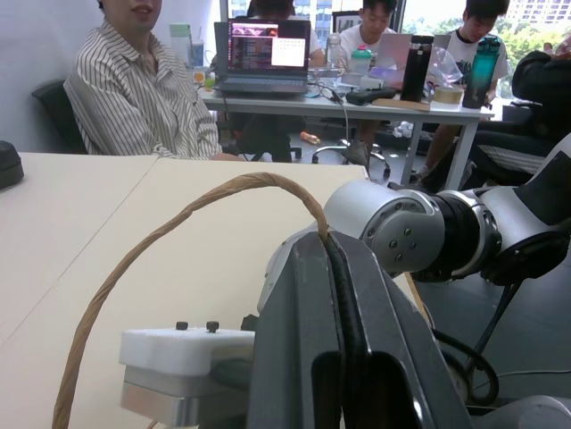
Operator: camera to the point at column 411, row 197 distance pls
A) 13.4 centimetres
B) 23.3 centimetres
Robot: B)
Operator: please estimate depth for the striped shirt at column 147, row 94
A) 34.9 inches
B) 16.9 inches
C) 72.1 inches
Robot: A)
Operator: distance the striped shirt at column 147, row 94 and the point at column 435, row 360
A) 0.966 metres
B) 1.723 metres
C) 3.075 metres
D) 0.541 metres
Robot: A)
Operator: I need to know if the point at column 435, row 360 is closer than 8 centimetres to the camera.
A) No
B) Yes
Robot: B)
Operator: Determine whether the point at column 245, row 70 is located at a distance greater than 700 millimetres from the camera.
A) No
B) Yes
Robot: B)
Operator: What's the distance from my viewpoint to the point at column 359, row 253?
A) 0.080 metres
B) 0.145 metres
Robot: A)
